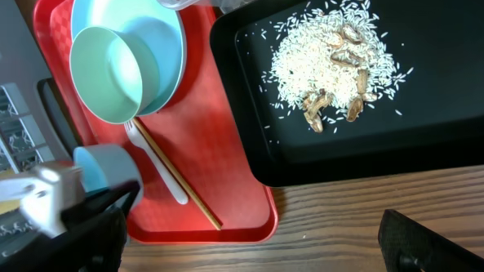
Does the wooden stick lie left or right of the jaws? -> Left
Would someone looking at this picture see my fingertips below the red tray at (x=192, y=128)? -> Yes
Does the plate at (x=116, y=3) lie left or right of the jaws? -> Left
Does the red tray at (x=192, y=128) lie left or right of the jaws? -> Left
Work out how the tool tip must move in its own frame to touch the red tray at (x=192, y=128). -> 3.2 inches left, then 3.2 inches down, then 9.8 inches forward
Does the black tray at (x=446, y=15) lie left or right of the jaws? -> Right
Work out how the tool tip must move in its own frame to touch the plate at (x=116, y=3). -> 6.9 inches left, then 2.8 inches up, then 11.7 inches forward
